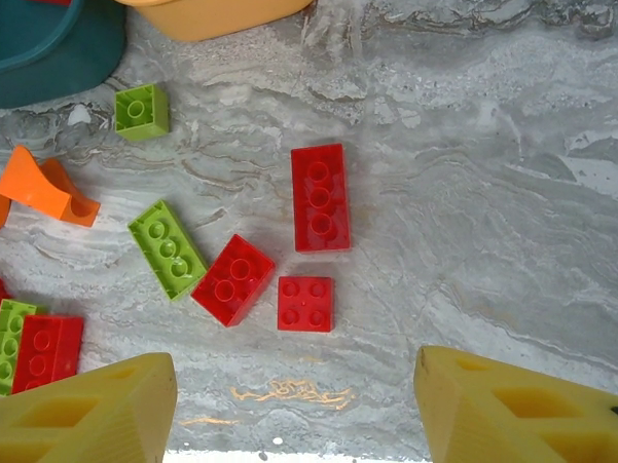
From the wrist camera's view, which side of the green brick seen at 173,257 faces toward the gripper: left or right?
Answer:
right
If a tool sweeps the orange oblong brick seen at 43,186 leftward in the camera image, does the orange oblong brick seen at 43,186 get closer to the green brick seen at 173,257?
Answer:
no
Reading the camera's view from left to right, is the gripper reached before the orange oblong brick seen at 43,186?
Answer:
no
